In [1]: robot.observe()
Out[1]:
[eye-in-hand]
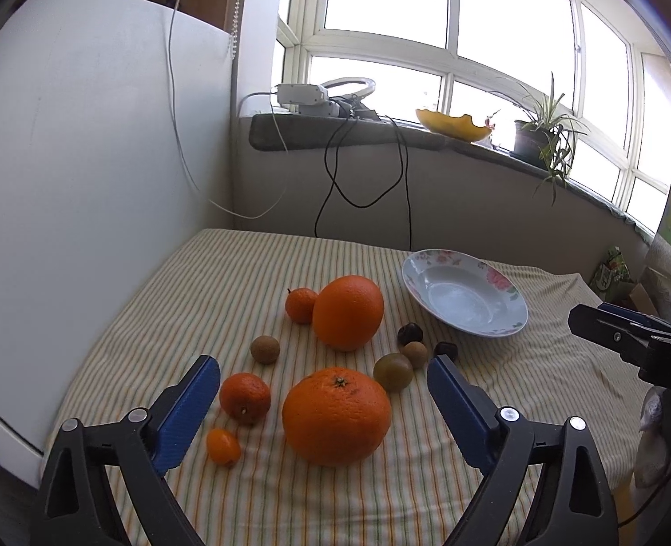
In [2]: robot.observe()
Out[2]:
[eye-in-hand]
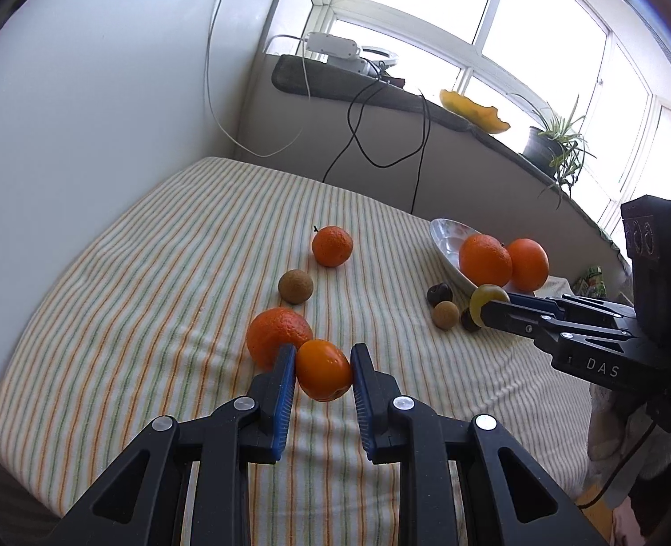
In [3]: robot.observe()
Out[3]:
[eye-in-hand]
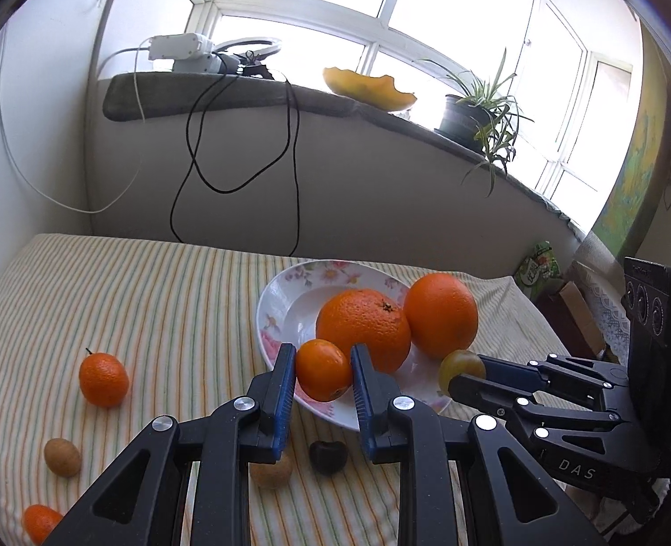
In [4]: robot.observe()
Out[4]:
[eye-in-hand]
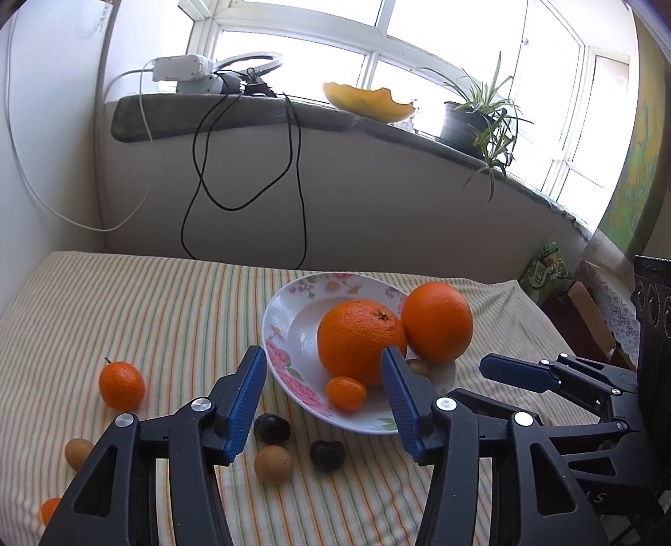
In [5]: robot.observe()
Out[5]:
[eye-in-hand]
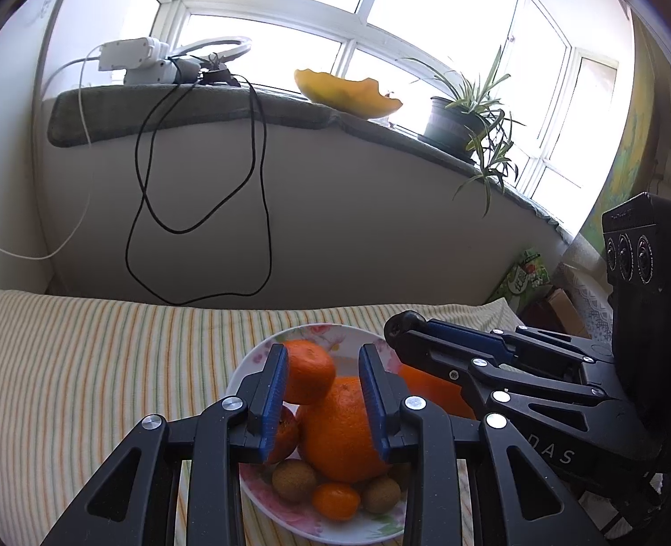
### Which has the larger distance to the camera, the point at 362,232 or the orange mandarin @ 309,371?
Comparing how far the point at 362,232 and the orange mandarin @ 309,371 are from the camera, the farther is the point at 362,232.

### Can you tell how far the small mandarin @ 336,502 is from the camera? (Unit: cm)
The small mandarin @ 336,502 sits 10.9 centimeters from the camera.

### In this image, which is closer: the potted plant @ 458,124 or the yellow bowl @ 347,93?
From the camera's viewpoint, the closer of the potted plant @ 458,124 and the yellow bowl @ 347,93 is the yellow bowl.

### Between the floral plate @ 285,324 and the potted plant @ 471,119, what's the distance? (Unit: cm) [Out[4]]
The 3D distance between the floral plate @ 285,324 and the potted plant @ 471,119 comes to 53.7 centimeters.

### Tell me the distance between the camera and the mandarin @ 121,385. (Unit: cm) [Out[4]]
The mandarin @ 121,385 lies at roughly 12.9 centimeters from the camera.

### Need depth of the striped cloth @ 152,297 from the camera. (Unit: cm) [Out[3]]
The range from the camera to the striped cloth @ 152,297 is 19.8 centimeters.

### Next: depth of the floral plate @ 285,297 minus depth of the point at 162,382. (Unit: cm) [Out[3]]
The difference in camera distance, the floral plate @ 285,297 minus the point at 162,382, is 7.2 centimeters.

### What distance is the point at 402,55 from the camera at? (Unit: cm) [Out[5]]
The estimated depth of the point at 402,55 from the camera is 87.8 centimeters.

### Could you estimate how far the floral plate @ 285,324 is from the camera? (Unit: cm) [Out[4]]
Along the camera's viewing axis, the floral plate @ 285,324 is 22.4 centimeters out.

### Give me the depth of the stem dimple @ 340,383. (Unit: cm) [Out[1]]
The camera is separated from the stem dimple @ 340,383 by 16.1 centimeters.

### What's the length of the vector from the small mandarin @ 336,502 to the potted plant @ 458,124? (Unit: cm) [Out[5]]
The vector from the small mandarin @ 336,502 to the potted plant @ 458,124 has a length of 56.9 centimeters.

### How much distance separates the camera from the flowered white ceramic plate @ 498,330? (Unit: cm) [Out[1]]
The distance between the lens and the flowered white ceramic plate @ 498,330 is 25.8 centimeters.

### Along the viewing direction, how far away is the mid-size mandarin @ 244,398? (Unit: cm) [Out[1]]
The camera is separated from the mid-size mandarin @ 244,398 by 16.6 centimeters.

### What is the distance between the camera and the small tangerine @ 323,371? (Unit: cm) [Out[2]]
The estimated depth of the small tangerine @ 323,371 from the camera is 10.2 centimeters.

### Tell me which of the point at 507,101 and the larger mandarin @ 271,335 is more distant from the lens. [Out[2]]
Depth comparison of the point at 507,101 and the larger mandarin @ 271,335: the farther is the point at 507,101.

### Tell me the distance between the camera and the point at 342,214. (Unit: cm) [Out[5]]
From where the picture was taken, the point at 342,214 is about 43.8 centimeters away.

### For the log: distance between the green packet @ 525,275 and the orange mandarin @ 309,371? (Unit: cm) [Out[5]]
Going straight from the green packet @ 525,275 to the orange mandarin @ 309,371 covers 83.0 centimeters.

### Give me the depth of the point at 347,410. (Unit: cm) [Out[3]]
The range from the camera to the point at 347,410 is 16.0 centimeters.

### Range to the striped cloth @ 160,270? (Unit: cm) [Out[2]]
The striped cloth @ 160,270 lies at roughly 17.7 centimeters from the camera.

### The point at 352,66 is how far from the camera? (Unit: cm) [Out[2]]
Seen from the camera, the point at 352,66 lies at a depth of 44.9 centimeters.

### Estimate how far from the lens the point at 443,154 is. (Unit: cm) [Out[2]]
The z-distance from the camera to the point at 443,154 is 51.8 centimeters.

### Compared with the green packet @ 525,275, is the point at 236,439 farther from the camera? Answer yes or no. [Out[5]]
no

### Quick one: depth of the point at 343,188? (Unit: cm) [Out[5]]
Measured from the camera, the point at 343,188 is 40.9 centimeters away.

